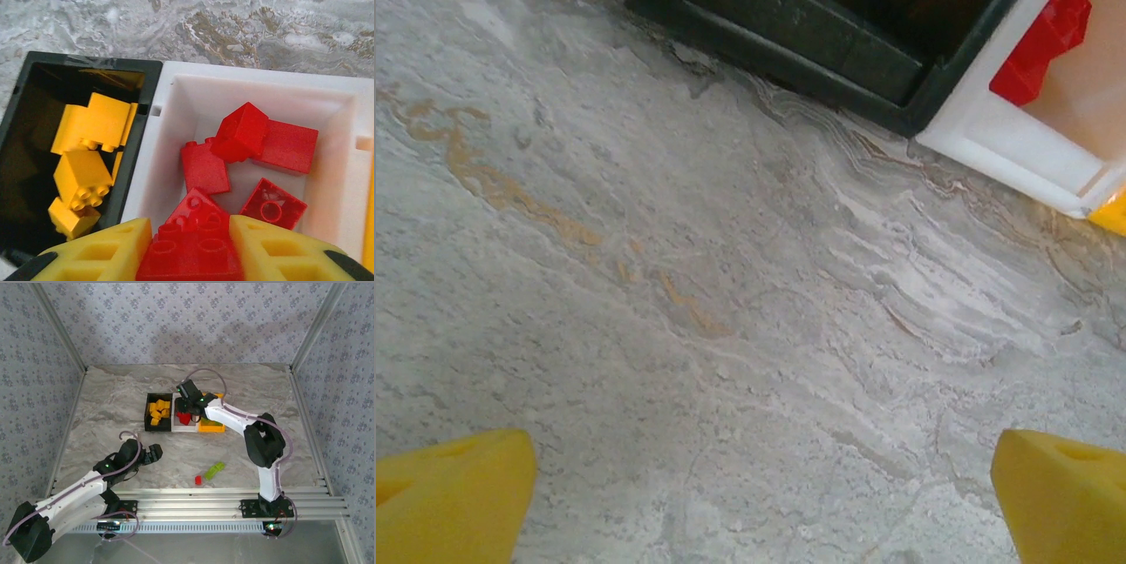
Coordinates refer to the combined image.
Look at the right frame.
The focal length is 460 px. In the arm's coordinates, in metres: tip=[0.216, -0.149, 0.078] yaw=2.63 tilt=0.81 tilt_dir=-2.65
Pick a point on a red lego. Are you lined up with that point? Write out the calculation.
Red lego: at (1038, 53)
Going straight down, the gripper lands at: (663, 427)
Gap right in the image ≈ 0.156 m
Gap up in the image ≈ 0.164 m
Image right, in the arm's axes = (cos(yaw), sin(yaw)) = (cos(2.63), sin(2.63)) = (-0.872, 0.490)
Image up, in the arm's axes = (-sin(yaw), cos(yaw)) = (-0.490, -0.872)
Move = gap right × image right + gap up × image up = 0.156 × (-0.872, 0.490) + 0.164 × (-0.490, -0.872) = (-0.216, -0.067) m
New position = tip + move = (0.216, -0.149) + (-0.216, -0.067) = (0.000, -0.216) m
Distance to move = √((-0.216)² + (-0.067)²) = 0.226 m
Lined up (within 0.02 m)? 0.226 ≥ 0.02, so no
